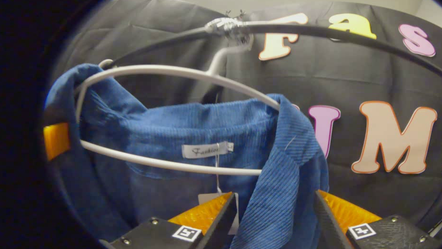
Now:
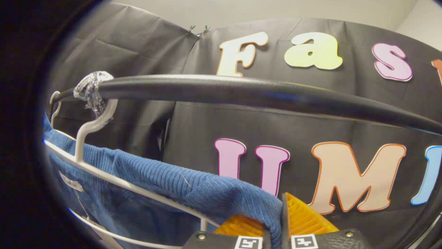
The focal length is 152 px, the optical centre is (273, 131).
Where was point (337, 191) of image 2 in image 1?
[382, 148]
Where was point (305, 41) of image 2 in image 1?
[340, 20]
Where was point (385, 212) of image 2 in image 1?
[422, 178]
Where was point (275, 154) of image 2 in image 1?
[327, 113]
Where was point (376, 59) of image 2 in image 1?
[404, 37]
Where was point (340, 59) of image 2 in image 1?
[374, 36]
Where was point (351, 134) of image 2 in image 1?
[390, 96]
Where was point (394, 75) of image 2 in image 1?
[420, 50]
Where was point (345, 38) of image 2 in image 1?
[374, 19]
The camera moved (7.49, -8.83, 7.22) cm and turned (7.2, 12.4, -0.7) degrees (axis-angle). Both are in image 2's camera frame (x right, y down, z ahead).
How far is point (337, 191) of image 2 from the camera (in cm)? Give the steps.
Match in image 1: (382, 148)
Lens distortion: too large to triangulate
Depth ≈ 43.3 cm
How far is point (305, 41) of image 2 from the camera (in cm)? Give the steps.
Match in image 1: (340, 20)
Lens distortion: too large to triangulate
Depth ≈ 55.9 cm
